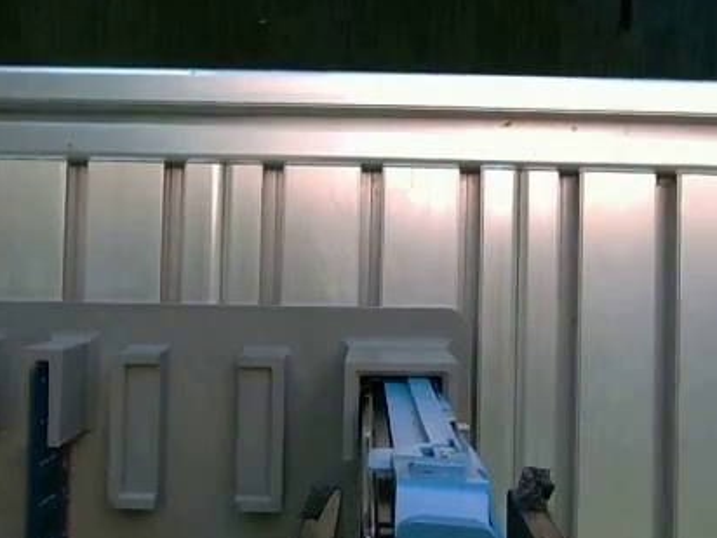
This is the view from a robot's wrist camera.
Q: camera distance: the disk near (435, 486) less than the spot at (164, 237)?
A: Yes.
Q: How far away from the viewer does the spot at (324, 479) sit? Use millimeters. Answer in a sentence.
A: The camera sees the spot at (324, 479) at a depth of 266 mm.
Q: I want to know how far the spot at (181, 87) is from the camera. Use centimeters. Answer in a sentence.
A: The spot at (181, 87) lies at roughly 27.3 cm from the camera.
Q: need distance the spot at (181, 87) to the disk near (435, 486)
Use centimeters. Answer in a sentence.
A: The actual distance between the spot at (181, 87) and the disk near (435, 486) is close to 20.1 cm.
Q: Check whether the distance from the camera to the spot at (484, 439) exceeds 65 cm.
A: No.
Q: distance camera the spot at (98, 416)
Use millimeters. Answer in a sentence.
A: Along the camera's viewing axis, the spot at (98, 416) is 268 mm out.
